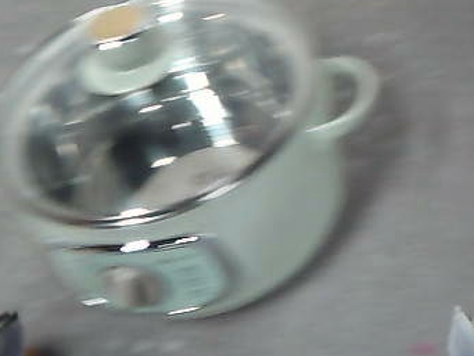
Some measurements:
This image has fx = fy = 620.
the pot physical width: 0.223 meters.
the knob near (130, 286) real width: 0.037 meters.
